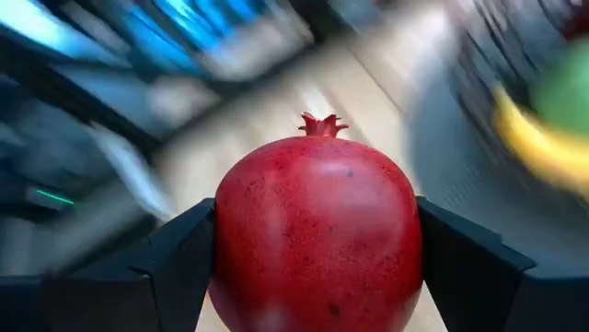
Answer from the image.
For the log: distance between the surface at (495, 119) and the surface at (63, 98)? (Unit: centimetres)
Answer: Measured point to point, the surface at (495, 119) and the surface at (63, 98) are 52.2 centimetres apart.
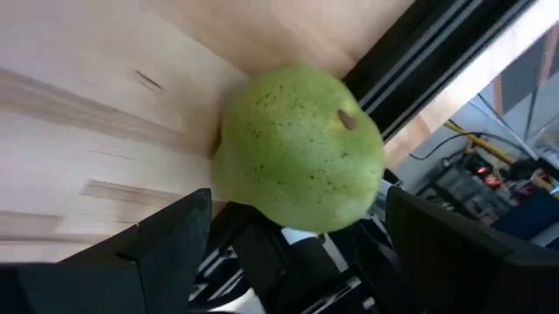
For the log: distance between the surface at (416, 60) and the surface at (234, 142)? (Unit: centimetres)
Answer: Measured point to point, the surface at (416, 60) and the surface at (234, 142) are 12.3 centimetres apart.
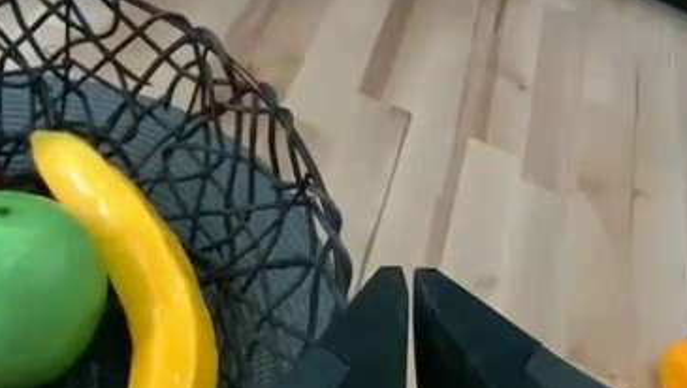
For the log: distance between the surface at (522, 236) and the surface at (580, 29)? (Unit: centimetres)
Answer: Measured point to point, the surface at (522, 236) and the surface at (580, 29) are 24.9 centimetres apart.
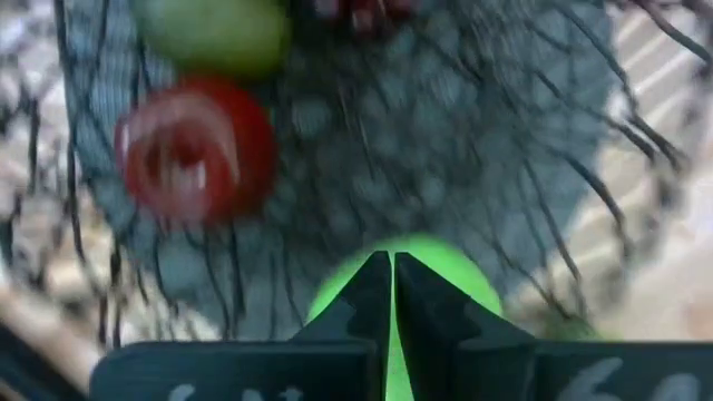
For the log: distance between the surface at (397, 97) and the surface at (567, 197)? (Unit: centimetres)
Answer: Measured point to point, the surface at (397, 97) and the surface at (567, 197) are 14.6 centimetres apart.
